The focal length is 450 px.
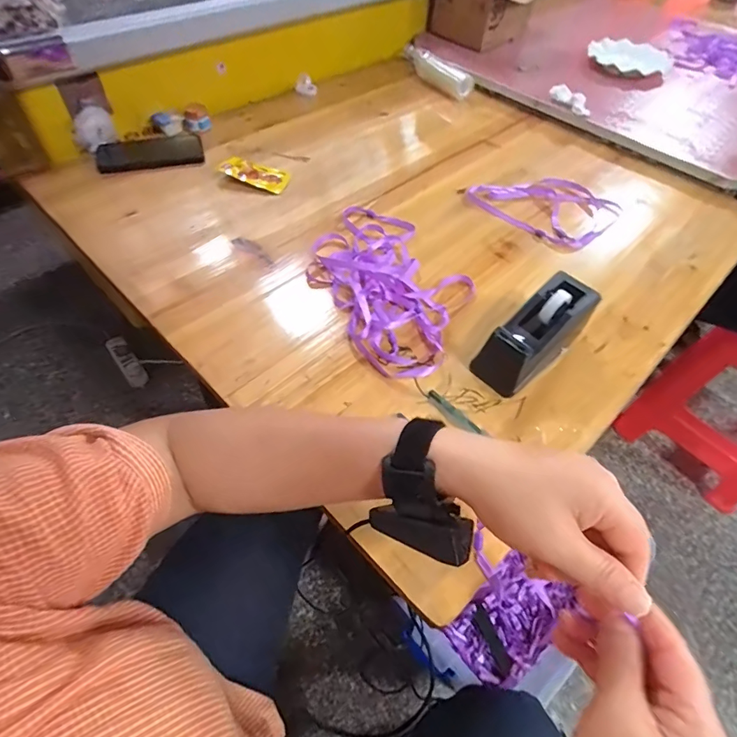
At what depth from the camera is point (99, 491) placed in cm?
27.6

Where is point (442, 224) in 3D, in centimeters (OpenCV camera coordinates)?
(11.1, -21.5, 68.0)

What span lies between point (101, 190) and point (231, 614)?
67.0cm

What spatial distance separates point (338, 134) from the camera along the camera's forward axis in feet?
2.817

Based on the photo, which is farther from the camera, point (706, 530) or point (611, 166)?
point (706, 530)

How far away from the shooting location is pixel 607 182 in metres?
0.788

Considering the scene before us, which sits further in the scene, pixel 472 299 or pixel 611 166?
pixel 611 166

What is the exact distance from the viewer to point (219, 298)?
0.576 meters

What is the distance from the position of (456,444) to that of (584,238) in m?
0.546

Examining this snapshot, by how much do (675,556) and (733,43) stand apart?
127.8cm

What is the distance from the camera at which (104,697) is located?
0.238 meters

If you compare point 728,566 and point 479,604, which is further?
point 728,566

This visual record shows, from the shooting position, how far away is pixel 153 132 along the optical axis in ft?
2.585

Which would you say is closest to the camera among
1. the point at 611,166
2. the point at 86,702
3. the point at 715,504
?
the point at 86,702

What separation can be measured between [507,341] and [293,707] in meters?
0.909

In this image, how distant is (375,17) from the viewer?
100.3 cm

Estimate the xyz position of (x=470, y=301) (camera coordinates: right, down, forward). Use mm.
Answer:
(132, -87, 586)

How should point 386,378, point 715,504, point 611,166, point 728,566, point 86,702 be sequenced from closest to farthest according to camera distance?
point 86,702
point 386,378
point 611,166
point 728,566
point 715,504

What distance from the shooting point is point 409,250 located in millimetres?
633

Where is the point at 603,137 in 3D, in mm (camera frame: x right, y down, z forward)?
(454, -447, 877)

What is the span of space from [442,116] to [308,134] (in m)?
0.274

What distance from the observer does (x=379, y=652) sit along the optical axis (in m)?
0.971

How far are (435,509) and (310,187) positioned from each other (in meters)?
0.596
